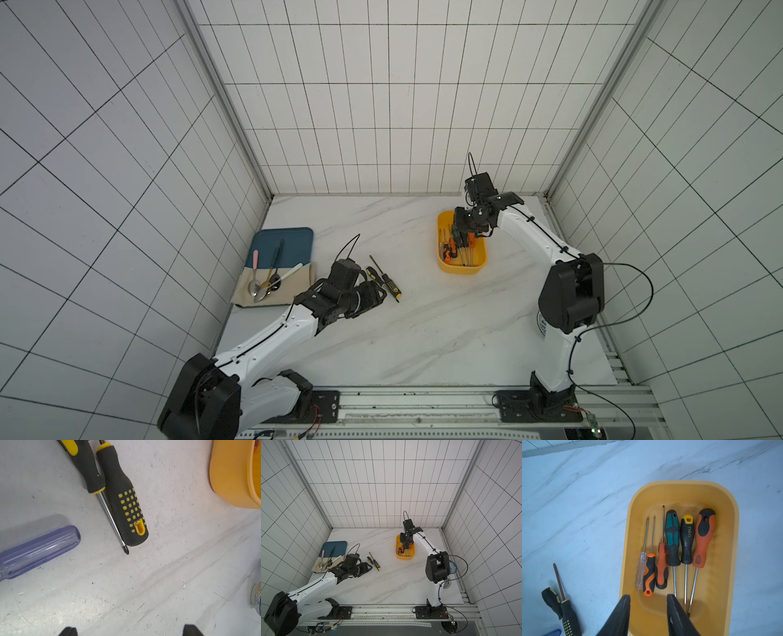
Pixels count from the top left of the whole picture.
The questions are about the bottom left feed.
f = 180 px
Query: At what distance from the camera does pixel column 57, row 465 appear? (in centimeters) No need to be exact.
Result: 14 cm from the camera.
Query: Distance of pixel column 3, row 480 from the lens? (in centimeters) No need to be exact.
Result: I'd estimate 12 cm.
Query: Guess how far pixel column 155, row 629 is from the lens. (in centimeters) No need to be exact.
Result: The depth is 25 cm.
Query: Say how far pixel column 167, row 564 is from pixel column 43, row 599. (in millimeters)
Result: About 164 mm, straight-line.
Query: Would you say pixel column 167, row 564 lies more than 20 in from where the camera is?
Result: no
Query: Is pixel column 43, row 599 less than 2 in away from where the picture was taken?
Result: no
